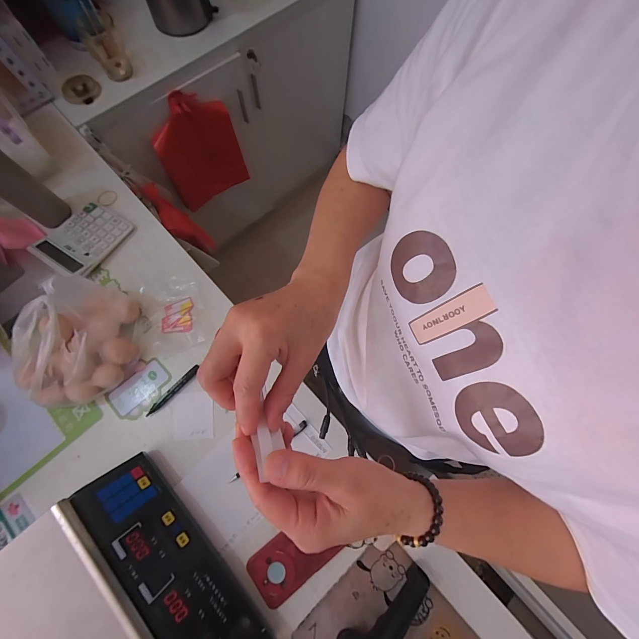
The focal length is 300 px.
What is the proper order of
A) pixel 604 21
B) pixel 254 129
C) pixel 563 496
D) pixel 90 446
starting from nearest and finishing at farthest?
pixel 604 21 < pixel 563 496 < pixel 90 446 < pixel 254 129

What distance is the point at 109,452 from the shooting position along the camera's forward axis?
0.527 meters

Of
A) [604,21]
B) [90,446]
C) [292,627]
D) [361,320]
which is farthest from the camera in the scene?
[90,446]

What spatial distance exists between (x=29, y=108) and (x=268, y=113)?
0.651m

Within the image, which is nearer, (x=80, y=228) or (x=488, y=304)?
(x=488, y=304)

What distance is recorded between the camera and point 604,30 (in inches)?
5.09

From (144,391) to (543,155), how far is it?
62.5cm

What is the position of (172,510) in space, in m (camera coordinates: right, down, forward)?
(-0.230, 0.300, 0.476)

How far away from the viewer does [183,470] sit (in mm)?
523

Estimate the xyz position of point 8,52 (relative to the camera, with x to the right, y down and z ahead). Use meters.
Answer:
(-0.628, -0.539, 0.613)

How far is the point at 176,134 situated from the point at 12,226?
0.458m

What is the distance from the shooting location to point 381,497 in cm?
20.0

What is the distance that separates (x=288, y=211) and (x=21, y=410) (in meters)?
1.246

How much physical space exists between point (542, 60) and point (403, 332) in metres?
0.166

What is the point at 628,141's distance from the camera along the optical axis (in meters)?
0.125

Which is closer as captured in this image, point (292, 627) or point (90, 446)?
point (292, 627)

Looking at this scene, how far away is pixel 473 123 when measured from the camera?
16.8 cm

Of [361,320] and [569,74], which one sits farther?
[361,320]

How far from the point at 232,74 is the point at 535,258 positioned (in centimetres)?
101.9

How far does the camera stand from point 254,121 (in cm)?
102.4

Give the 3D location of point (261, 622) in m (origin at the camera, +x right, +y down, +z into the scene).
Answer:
(-0.084, 0.442, 0.443)

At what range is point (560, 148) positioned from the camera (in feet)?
0.478

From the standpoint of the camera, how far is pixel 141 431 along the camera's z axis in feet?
1.761
